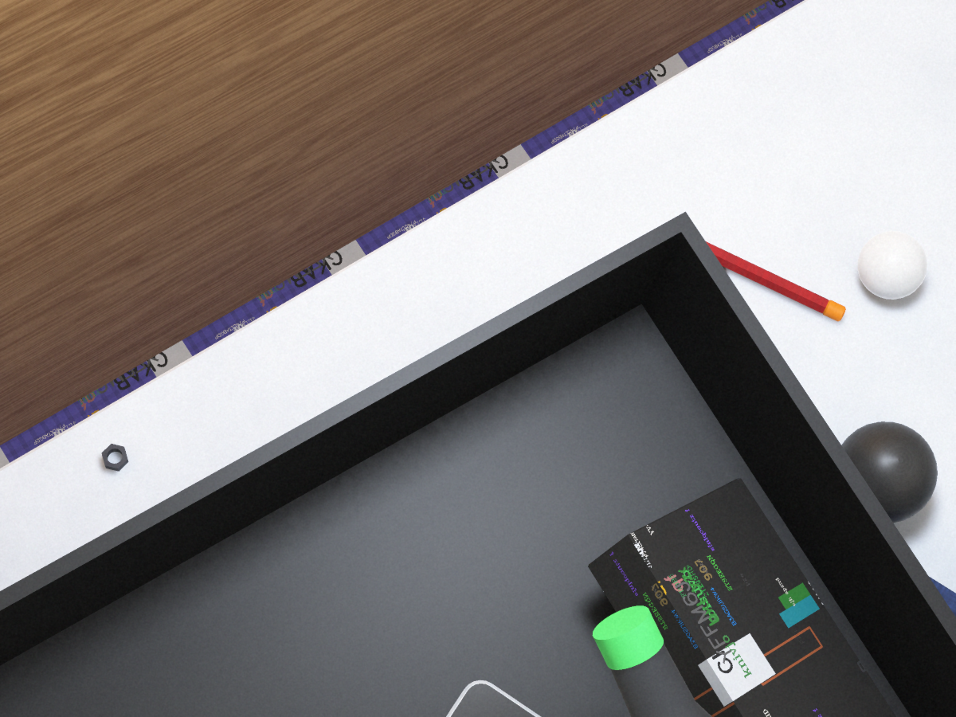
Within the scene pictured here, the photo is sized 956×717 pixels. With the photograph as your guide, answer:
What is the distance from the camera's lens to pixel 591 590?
3.497ft

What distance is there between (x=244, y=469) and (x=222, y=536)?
0.359 ft

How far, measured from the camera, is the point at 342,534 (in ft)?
3.483

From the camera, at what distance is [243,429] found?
1.077 m

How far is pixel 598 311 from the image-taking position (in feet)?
3.516

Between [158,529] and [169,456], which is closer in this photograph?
[158,529]

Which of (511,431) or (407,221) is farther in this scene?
(407,221)

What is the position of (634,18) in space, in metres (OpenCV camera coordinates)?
(0.146, -0.316, 1.793)

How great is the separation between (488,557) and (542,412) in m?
0.090

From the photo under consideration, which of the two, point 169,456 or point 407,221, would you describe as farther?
point 407,221

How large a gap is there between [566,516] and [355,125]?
24.30 inches

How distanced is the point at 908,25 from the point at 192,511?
21.67 inches

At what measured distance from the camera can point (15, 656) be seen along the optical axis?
1.025m

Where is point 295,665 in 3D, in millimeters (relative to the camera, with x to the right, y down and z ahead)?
(-98, 165, 1038)

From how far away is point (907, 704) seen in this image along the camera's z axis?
1.058 metres

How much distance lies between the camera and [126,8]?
1191 mm

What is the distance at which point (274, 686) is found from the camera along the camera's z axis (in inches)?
40.70

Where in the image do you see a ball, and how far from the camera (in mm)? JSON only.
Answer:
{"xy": [894, 466], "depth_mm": 1048}
